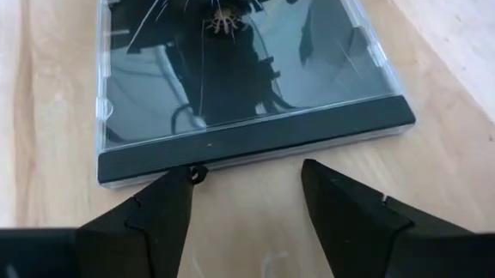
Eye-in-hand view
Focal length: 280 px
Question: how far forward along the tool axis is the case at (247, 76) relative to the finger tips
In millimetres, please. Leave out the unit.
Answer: 30

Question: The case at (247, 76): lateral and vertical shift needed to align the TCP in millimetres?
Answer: right: 2 and up: 32

